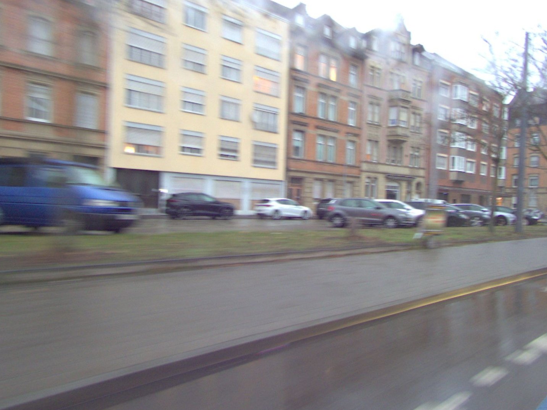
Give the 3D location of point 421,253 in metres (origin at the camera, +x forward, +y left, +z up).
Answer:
(9.96, -3.82, -1.21)

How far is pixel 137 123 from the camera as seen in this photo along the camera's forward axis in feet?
74.7

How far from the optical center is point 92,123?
2135 centimetres

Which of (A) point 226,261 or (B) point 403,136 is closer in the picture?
(A) point 226,261

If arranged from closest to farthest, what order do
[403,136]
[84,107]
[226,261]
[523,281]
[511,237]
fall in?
1. [84,107]
2. [226,261]
3. [523,281]
4. [511,237]
5. [403,136]

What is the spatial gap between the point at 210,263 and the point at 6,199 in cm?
630

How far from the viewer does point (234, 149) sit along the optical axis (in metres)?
27.4

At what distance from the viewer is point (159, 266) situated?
6385 millimetres

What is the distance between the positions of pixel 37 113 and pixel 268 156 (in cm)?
1557

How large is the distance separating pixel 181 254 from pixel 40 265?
227 centimetres

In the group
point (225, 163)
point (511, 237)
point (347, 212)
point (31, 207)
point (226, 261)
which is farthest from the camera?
point (225, 163)

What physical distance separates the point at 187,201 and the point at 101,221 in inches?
468

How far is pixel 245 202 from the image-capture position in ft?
92.1

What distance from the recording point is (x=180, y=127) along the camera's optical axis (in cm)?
2457

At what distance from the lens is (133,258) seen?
250 inches

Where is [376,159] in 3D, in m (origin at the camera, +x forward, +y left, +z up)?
(37.81, -10.08, 4.36)

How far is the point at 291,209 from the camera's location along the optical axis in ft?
85.1

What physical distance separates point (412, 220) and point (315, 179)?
14.1 m

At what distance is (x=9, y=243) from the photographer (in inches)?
279

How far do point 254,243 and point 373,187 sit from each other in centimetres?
3056

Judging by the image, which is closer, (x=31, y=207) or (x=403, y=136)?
(x=31, y=207)

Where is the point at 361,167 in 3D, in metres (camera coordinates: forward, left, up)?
(36.37, -8.33, 3.39)

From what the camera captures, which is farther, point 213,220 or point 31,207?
point 213,220
